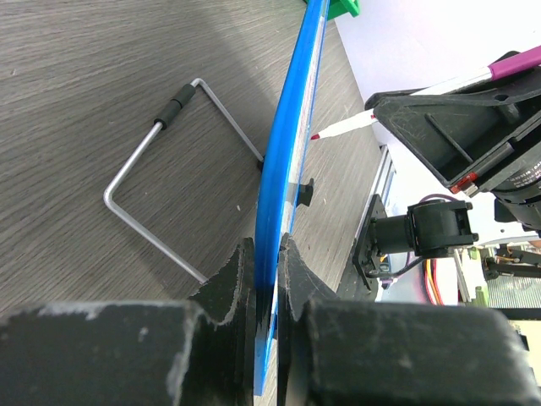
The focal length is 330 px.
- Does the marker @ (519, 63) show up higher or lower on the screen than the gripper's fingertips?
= higher
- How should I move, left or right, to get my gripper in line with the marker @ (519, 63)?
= right
